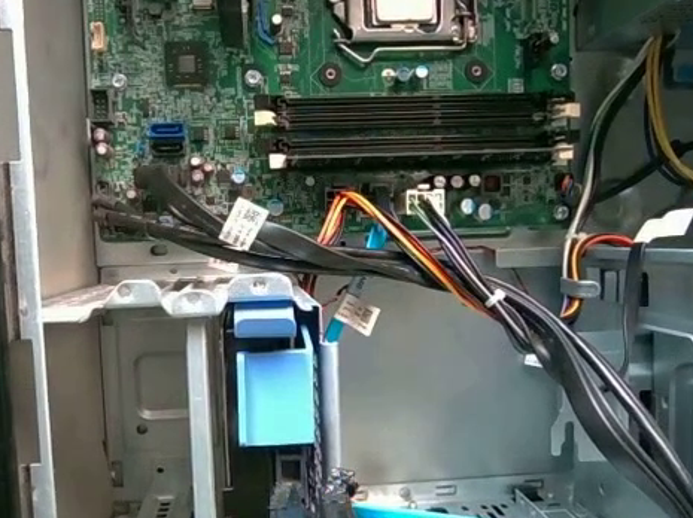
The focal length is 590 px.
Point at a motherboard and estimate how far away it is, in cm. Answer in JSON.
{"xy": [285, 58], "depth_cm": 29.3}
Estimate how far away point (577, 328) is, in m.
0.286
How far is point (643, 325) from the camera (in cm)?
25.3
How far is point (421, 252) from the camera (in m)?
0.251
